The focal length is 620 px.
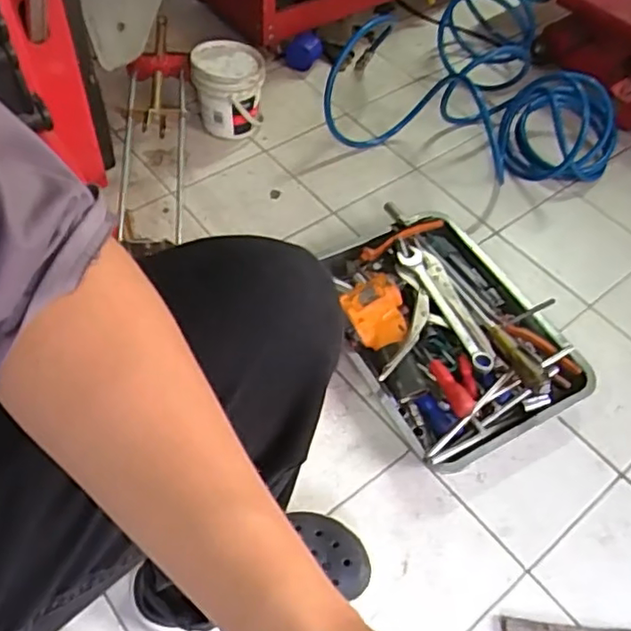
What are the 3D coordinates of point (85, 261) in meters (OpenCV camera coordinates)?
(-0.097, -0.023, 0.262)

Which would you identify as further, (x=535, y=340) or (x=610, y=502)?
(x=535, y=340)

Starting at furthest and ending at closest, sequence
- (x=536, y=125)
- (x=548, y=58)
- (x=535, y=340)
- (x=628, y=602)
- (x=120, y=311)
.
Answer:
(x=548, y=58) > (x=536, y=125) > (x=535, y=340) > (x=628, y=602) > (x=120, y=311)

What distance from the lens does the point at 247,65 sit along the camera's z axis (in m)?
1.09

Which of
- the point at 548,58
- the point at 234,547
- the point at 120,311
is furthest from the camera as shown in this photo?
the point at 548,58

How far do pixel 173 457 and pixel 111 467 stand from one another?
3.1cm

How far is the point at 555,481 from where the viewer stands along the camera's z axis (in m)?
0.81

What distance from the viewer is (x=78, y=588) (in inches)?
13.83

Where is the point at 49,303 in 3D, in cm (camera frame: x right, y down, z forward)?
(-10.6, -0.5, 24.8)

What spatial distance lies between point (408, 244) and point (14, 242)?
29.74 inches

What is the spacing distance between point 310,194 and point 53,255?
860mm

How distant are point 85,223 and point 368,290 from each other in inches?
23.91

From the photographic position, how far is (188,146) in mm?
1121

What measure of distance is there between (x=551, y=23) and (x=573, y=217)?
51.9 centimetres

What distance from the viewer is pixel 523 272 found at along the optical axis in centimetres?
103.3

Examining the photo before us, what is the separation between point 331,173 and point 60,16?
0.50 metres

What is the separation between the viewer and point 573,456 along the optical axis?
2.745 feet

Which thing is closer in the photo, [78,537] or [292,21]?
[78,537]

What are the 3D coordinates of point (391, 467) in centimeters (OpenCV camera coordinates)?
(9.8, 19.7, 79.9)

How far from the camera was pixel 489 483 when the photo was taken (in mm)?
800

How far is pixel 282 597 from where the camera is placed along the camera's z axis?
207 mm

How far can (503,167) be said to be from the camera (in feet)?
3.81

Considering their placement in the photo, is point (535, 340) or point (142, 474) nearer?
point (142, 474)
